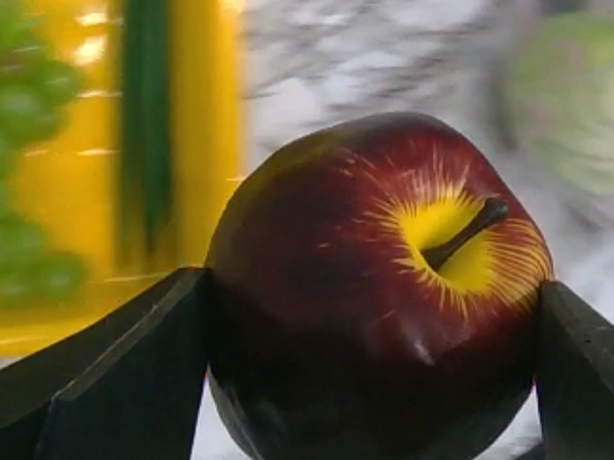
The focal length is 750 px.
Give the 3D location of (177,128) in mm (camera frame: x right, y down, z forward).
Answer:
(-58, -47, 350)

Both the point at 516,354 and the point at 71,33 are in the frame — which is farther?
the point at 71,33

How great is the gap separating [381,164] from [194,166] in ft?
0.711

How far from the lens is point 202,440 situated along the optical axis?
389 millimetres

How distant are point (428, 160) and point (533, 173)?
35.8cm

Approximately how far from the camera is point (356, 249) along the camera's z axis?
0.124 m

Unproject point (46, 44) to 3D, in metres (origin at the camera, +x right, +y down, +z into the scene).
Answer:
(-0.109, -0.079, 0.327)

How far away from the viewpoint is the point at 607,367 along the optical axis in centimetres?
9.4

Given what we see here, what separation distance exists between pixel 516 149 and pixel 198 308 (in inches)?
14.29

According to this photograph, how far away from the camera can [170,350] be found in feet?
0.405

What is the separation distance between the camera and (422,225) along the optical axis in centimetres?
13.1

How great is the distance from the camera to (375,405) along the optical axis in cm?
12.1

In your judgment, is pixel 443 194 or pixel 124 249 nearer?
pixel 443 194

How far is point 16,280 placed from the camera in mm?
309

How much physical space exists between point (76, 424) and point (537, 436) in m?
0.453

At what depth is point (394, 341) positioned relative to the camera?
0.119 meters

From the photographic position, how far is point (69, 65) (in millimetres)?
325

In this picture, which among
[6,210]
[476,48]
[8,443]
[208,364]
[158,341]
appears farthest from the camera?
[476,48]

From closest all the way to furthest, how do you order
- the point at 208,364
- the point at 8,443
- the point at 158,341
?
the point at 8,443 → the point at 158,341 → the point at 208,364

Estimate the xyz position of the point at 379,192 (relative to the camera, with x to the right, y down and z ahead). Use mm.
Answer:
(13, -6, 129)

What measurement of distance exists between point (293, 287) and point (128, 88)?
0.249m

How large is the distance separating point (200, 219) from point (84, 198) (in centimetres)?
5.7
